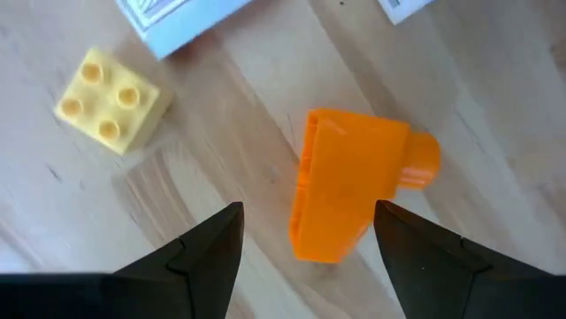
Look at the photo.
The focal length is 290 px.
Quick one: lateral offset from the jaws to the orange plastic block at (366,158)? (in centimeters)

right by 2.1 centimeters

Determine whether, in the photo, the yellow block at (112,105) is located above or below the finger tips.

above

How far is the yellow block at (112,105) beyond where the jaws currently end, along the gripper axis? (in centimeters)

1.8 centimeters

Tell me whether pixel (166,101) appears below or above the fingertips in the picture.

above

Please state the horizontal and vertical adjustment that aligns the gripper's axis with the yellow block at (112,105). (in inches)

left by 3.1 inches, then up by 1.5 inches

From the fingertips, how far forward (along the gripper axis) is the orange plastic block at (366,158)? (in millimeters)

8 millimeters

